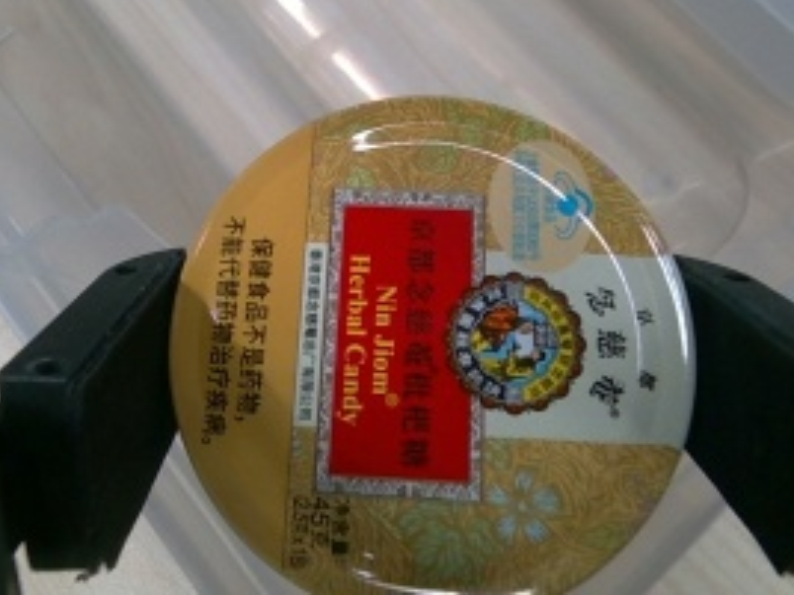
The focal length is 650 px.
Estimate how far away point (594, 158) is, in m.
0.078
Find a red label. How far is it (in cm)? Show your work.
Position in the image: (401, 439)
Edge pixels: (399, 477), (403, 208)
Size in pixels = sqrt((403 - 399)^2 + (477 - 208)^2) = 269 px
True size: about 3.0 cm
Distance from the camera = focal length * true size / size in pixels = 650 * 3.0 / 269 = 7.2 cm
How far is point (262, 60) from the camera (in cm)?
22.5
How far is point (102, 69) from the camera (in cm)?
22.4
